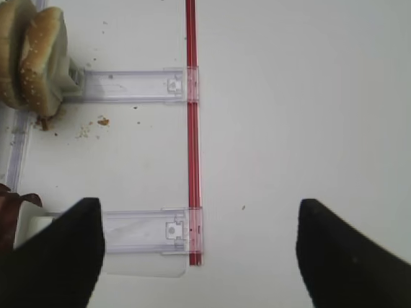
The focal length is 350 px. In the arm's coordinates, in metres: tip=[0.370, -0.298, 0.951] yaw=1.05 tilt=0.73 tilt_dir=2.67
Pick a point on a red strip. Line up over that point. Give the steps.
Red strip: pixel (191, 110)
Where the gripper would land: (206, 246)
Gap right in the picture: about -0.015 m
Gap up in the picture: about 0.127 m
Picture right, in the arm's axes = (cos(yaw), sin(yaw)) = (cos(1.05), sin(1.05)) = (0.498, 0.867)
Picture up, in the arm's axes = (-sin(yaw), cos(yaw)) = (-0.867, 0.498)
Move = gap right * picture right + gap up * picture up = -0.015 * (0.498, 0.867) + 0.127 * (-0.867, 0.498) = (-0.118, 0.050) m
New position = tip + move = (0.370, -0.298) + (-0.118, 0.050) = (0.252, -0.248) m
Distance to move = sqrt((-0.118)^2 + 0.050^2) = 0.128 m
Already lined up (within 0.02 m)? 0.128 >= 0.02, so no
